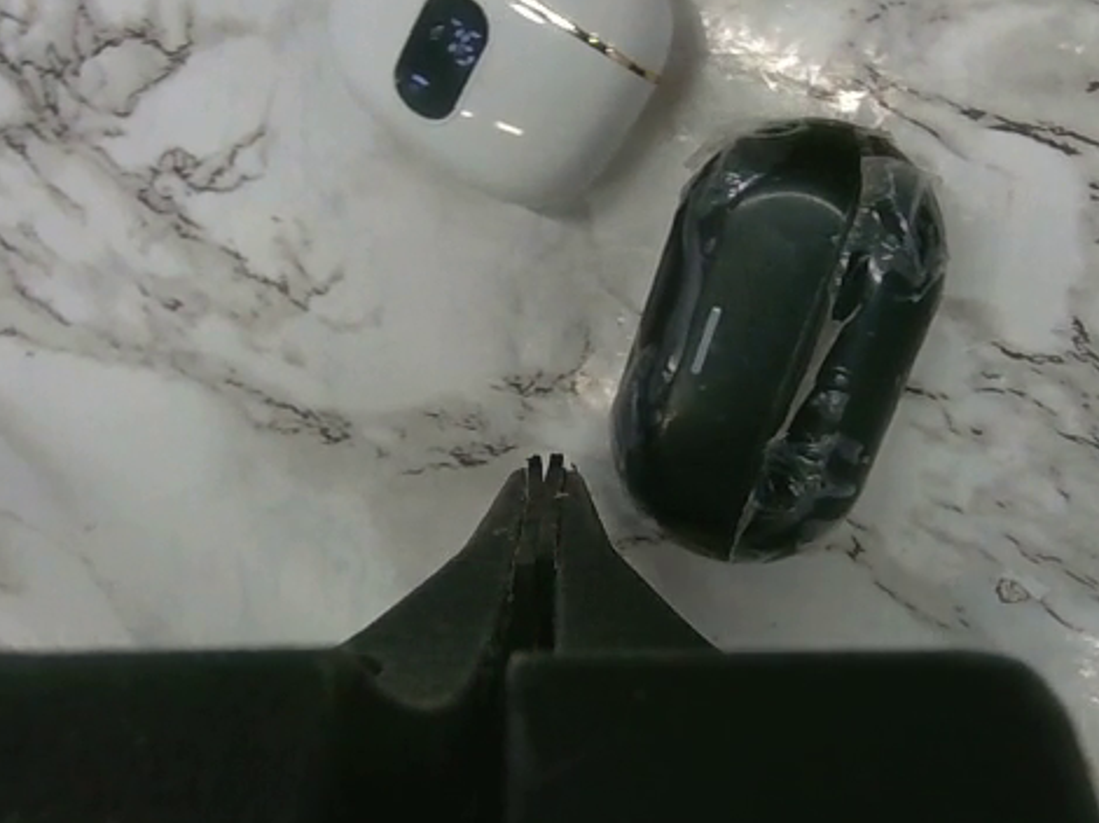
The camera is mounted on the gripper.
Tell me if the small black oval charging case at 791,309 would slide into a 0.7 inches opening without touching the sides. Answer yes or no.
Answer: No.
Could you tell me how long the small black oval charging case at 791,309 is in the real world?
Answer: ~2.5 inches.
